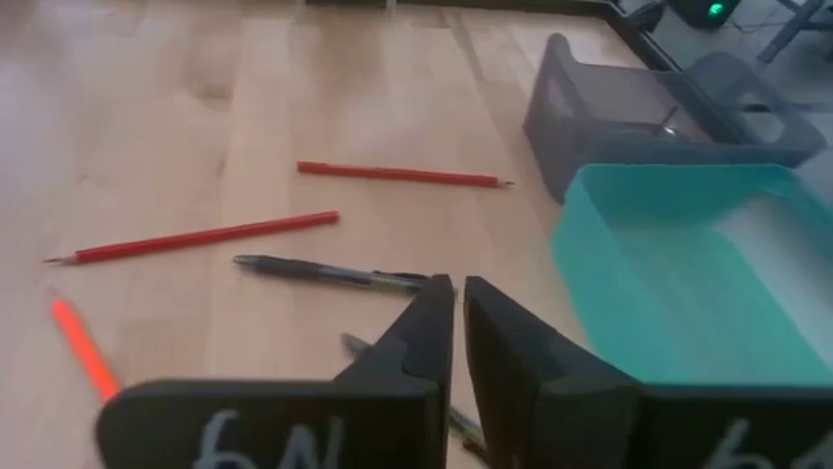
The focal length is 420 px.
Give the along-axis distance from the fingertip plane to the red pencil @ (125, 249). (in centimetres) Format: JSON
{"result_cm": 14.4}

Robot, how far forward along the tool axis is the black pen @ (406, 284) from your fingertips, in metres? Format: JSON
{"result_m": 0.150}

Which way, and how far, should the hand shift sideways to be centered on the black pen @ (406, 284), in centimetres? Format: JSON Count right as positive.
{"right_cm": -1.7}

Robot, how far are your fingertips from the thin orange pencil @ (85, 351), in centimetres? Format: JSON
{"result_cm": 22.1}

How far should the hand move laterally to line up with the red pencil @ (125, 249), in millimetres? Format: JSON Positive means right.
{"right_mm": -191}

